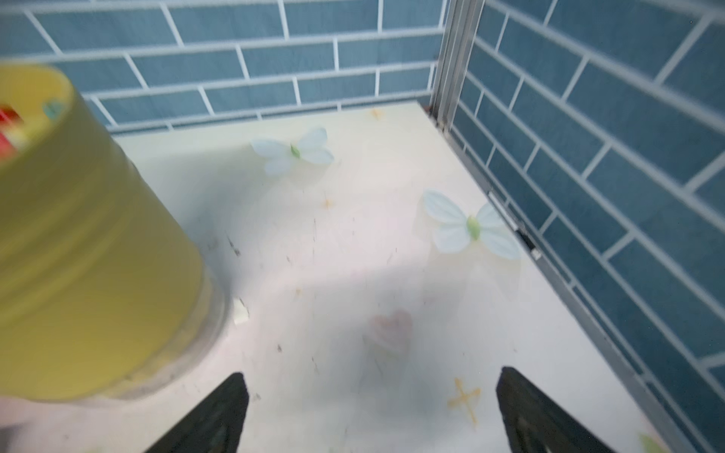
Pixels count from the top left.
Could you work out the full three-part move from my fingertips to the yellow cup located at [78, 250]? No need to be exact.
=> Left by 114 millimetres, up by 37 millimetres and forward by 23 millimetres.
